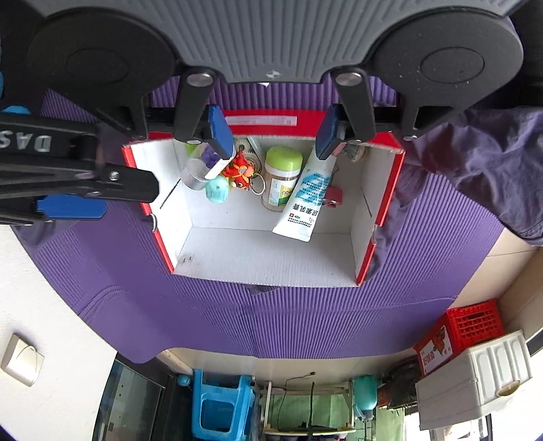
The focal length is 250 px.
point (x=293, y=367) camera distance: 1.022 meters
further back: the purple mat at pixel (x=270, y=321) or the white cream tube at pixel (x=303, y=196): The purple mat
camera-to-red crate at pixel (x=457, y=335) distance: 0.573 meters
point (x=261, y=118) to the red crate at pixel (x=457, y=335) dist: 0.818 meters
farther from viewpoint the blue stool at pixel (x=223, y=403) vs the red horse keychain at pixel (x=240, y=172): The blue stool
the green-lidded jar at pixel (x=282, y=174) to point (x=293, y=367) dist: 1.038 meters
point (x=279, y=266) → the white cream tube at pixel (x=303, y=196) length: 0.116 meters
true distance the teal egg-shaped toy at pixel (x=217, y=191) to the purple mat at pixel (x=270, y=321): 0.495 meters
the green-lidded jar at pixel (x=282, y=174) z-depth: 0.308 meters
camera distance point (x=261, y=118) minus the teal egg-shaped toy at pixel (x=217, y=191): -0.064 meters
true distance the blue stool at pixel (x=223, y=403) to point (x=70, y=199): 1.489 meters
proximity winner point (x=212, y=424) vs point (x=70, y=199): Point (x=70, y=199)
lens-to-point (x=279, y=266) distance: 0.371 meters
